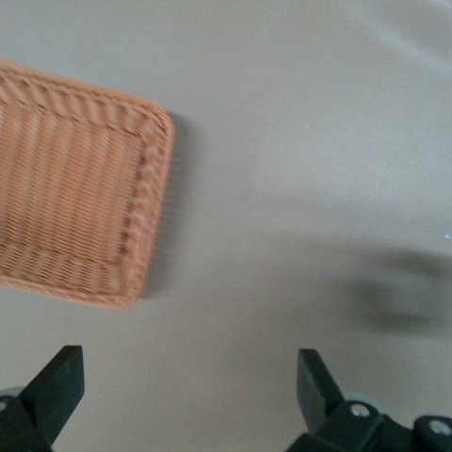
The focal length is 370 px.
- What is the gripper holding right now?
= The gripper isn't holding anything.
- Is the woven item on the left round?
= No, it has straight sides with rounded corners.
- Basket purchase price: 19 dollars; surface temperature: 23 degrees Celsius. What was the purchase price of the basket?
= The basket's purchase price was 19 dollars.
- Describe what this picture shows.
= A tan woven basket sits at the left on a smooth, pale grey surface, with two black gripper fingers at the bottom edge.
- Quick one: lateral offset from the jaws to the basket seen at (156, 188)? Use inches. Leave out the unit. Use signs: + is left.
= 2
